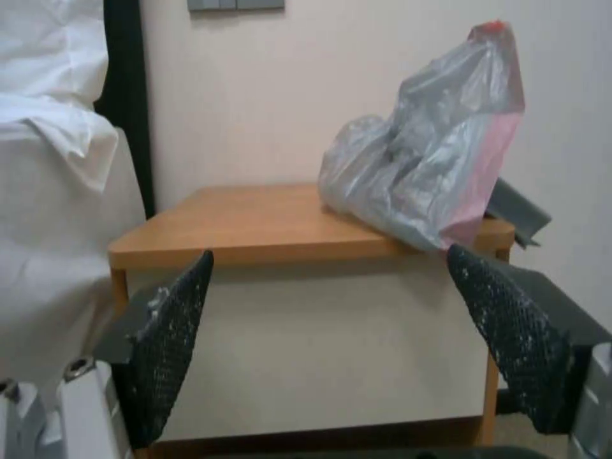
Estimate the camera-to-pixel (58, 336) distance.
about 0.306 m
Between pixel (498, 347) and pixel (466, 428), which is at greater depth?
pixel (466, 428)
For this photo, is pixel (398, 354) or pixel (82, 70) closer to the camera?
pixel (398, 354)
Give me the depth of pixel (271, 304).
about 0.311 m
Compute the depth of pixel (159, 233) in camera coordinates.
about 0.333 m
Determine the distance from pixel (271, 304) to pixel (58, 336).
about 0.213 m
